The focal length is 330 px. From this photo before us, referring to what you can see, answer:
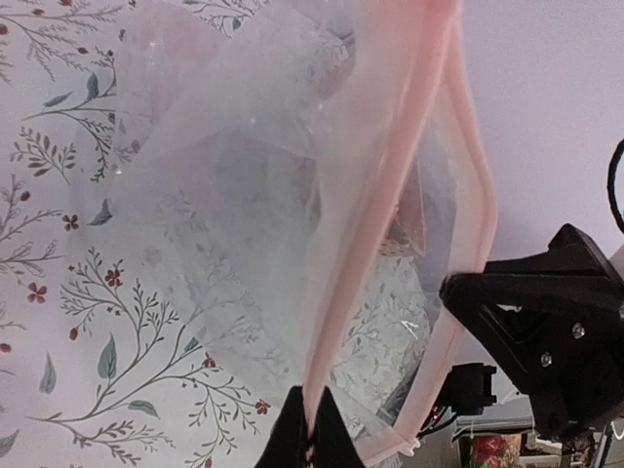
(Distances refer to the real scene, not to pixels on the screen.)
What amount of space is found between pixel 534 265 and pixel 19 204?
0.946 ft

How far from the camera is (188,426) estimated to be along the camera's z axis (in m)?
0.216

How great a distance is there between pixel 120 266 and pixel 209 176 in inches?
4.70

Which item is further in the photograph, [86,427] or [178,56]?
[178,56]

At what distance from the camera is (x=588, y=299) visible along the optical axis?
9.8 centimetres

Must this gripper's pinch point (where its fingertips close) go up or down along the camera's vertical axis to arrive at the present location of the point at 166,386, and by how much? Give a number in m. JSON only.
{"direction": "down", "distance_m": 0.066}

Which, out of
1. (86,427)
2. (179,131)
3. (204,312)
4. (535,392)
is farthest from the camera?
(179,131)

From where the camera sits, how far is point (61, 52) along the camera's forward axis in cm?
19.5

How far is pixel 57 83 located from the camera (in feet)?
0.628

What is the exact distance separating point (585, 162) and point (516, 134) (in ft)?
0.518

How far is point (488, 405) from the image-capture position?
41.3cm

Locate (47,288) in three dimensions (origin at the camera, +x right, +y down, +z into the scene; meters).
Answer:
(-0.168, 0.038, 0.166)

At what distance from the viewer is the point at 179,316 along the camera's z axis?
0.793ft

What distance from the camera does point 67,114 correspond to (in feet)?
0.649

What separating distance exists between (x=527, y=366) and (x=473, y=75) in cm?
66.9

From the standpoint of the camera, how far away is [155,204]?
0.250 meters

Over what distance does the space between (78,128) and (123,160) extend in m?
0.046

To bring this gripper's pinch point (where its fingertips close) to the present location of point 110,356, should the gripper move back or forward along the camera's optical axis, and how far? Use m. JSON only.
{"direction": "forward", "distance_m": 0.095}

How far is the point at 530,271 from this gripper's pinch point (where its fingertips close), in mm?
98

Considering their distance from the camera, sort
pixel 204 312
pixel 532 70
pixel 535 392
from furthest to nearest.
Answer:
pixel 532 70
pixel 204 312
pixel 535 392

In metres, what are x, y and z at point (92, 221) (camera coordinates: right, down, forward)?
(-0.155, -0.006, 0.203)

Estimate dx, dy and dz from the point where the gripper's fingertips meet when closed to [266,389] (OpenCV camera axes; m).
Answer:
(-0.040, 0.097, 0.190)

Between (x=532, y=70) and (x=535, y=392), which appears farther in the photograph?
(x=532, y=70)

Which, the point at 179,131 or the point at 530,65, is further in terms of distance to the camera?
the point at 530,65

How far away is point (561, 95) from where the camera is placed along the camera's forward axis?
0.498 meters

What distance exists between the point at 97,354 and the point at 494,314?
9.22 inches

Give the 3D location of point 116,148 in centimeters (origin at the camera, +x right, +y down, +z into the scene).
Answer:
(-15.3, -6.4, 22.9)
